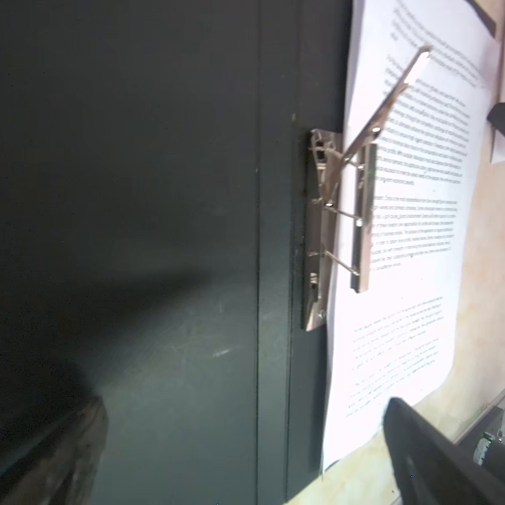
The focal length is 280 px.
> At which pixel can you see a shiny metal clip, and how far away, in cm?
(330, 219), 14.6 cm
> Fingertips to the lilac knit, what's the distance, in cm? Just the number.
no lilac knit visible
